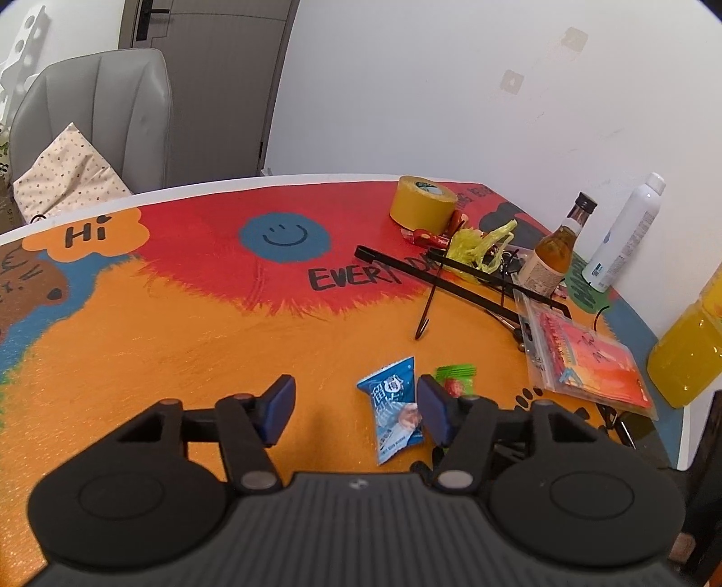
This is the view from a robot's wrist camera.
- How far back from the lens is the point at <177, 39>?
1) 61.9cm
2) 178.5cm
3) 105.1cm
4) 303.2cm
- 3
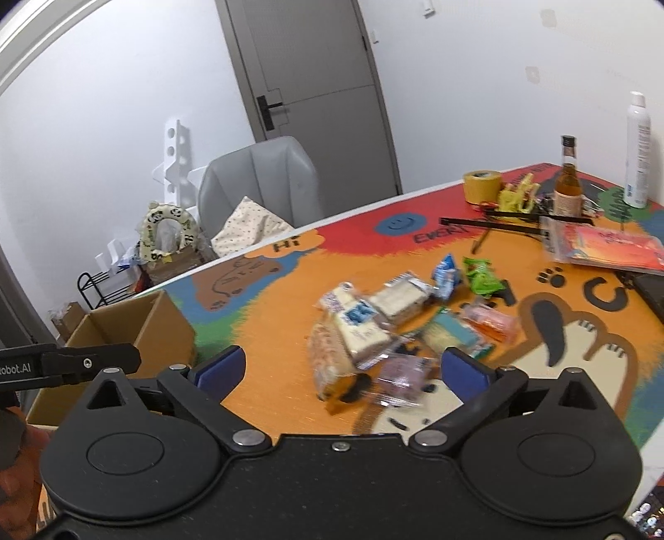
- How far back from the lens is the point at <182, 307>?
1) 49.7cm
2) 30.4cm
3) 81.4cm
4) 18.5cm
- 1
